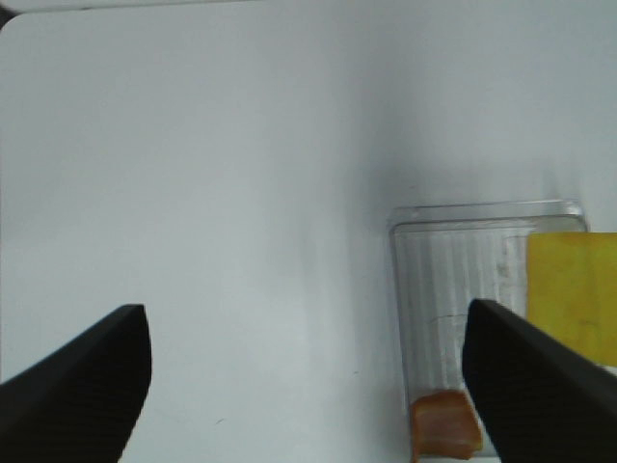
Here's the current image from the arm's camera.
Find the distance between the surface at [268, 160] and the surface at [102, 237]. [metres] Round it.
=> ~0.15m
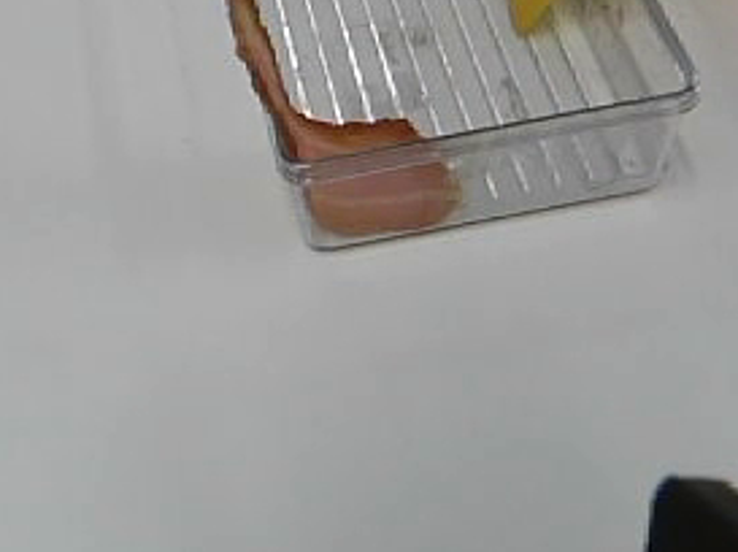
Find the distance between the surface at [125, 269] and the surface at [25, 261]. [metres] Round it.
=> ~0.04m
